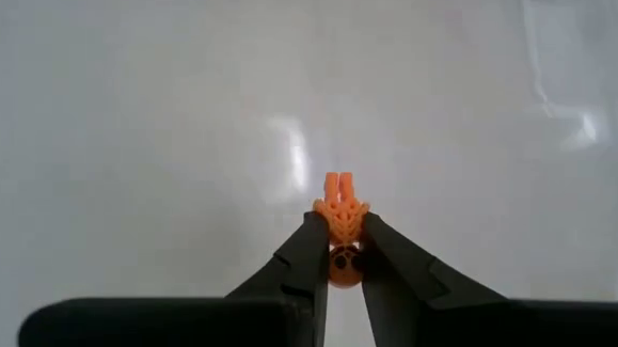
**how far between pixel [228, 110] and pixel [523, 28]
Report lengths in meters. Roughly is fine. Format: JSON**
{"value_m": 0.27}

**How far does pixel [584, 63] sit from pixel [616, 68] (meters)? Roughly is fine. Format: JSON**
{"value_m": 0.05}

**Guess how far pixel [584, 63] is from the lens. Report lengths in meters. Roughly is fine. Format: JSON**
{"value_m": 0.33}

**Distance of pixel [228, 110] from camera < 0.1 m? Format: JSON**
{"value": false}

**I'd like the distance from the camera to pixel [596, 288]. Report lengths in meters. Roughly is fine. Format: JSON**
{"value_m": 0.30}

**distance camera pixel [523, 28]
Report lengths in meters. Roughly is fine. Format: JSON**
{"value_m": 0.30}

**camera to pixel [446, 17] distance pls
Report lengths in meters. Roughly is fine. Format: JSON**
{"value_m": 0.27}

